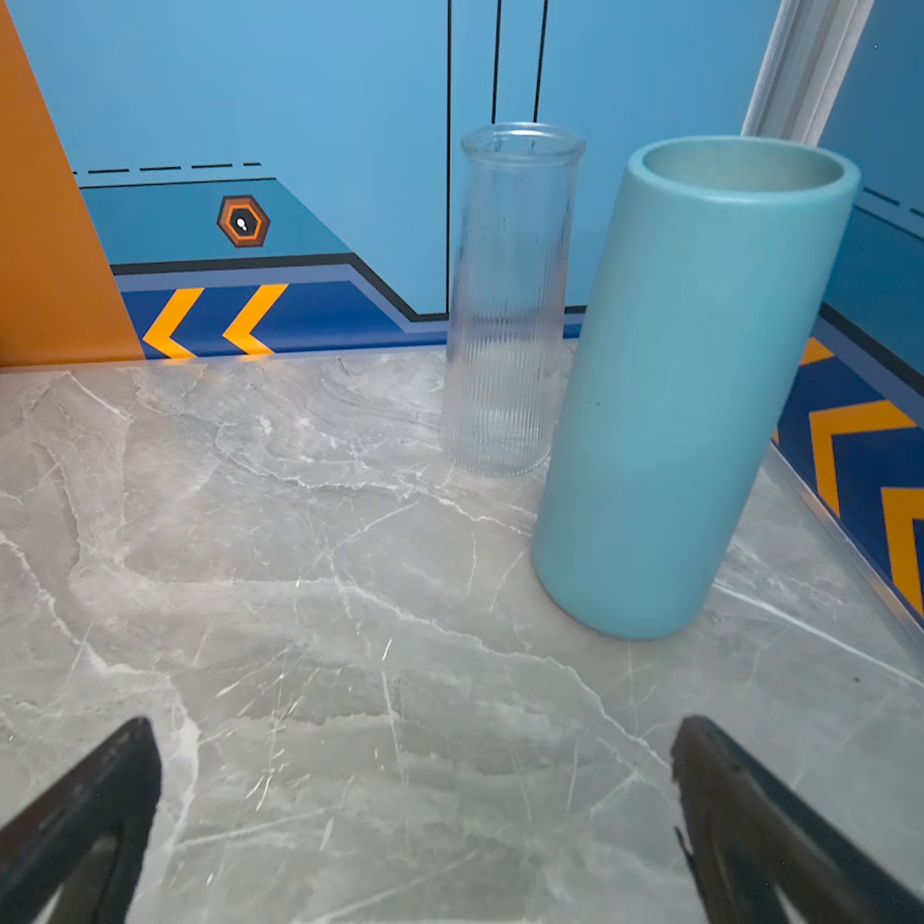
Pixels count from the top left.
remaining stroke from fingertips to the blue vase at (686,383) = 0.118 meters
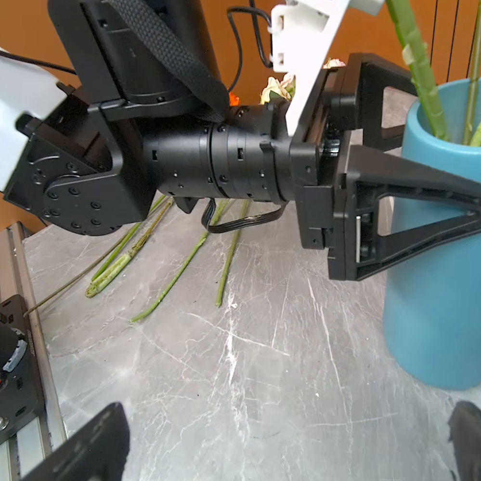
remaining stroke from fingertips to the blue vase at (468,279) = 0.093 meters
